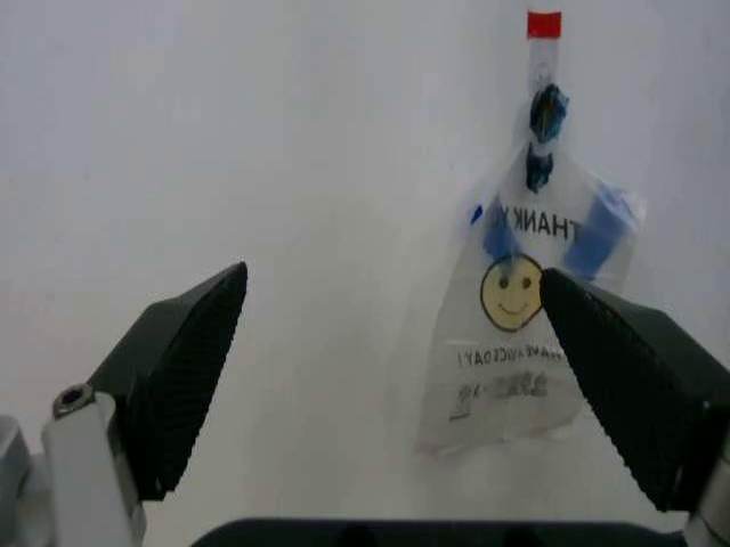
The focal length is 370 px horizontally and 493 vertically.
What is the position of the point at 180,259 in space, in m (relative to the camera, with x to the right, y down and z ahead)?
(-0.224, -0.016, 0.453)

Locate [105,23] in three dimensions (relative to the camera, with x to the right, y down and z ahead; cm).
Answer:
(-28.0, -20.7, 39.7)

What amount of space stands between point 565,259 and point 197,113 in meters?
0.529

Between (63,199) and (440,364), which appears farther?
(440,364)

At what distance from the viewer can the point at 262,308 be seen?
483 mm

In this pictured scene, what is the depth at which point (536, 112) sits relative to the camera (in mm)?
482

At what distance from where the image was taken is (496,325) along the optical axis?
54.8 cm

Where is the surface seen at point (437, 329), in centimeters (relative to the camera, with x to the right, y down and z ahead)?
(10.9, 5.8, 53.5)

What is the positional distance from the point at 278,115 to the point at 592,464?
2.183 feet

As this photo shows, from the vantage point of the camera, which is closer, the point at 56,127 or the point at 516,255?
the point at 56,127

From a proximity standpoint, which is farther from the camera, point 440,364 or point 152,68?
point 440,364

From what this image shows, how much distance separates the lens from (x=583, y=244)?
55.7 centimetres

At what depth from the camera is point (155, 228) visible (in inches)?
17.40

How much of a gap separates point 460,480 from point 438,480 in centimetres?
3.7

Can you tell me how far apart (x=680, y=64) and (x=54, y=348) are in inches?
35.25

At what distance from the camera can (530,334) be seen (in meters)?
0.567

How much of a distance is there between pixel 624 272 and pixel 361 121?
1.491 ft

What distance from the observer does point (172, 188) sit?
438 mm

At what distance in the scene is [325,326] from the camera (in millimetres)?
503

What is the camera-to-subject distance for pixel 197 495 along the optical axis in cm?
51.0

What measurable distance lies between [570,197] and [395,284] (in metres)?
0.280
